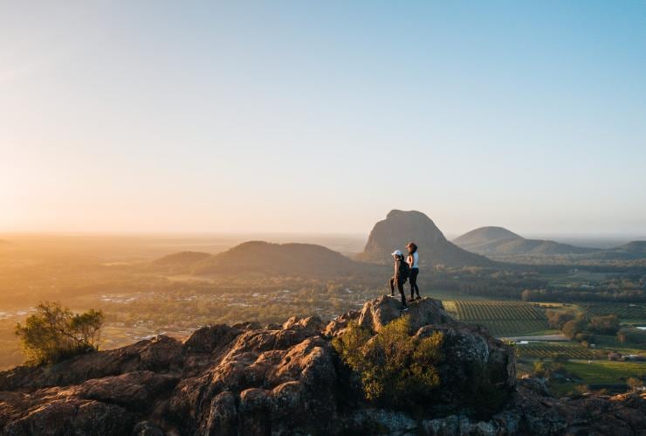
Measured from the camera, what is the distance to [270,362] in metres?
26.7

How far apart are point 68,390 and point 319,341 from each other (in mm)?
17995

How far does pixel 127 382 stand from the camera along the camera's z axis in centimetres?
2597

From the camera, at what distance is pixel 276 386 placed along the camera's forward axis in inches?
945

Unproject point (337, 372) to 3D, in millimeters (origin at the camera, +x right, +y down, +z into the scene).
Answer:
(1011, 10844, 26281)

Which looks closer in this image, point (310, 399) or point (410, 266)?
point (310, 399)

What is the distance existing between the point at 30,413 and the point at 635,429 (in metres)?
38.6

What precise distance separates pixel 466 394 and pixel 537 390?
39.3 ft

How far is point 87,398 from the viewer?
2455cm

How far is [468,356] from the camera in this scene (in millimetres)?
25516

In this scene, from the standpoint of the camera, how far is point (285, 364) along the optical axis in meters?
25.8

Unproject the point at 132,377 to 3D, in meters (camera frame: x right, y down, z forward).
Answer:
(-13.50, 11.31, 26.50)

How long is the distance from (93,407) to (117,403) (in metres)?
1.40

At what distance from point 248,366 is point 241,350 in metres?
4.24

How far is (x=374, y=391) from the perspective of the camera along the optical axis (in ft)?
79.6

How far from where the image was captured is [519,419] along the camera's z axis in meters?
24.8

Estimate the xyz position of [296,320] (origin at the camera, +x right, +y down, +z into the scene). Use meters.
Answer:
(-2.72, 10.42, 38.22)

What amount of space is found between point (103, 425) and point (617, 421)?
110 ft

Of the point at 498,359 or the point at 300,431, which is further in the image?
the point at 498,359

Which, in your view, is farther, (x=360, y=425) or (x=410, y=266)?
(x=410, y=266)

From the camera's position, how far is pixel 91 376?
29.5 meters
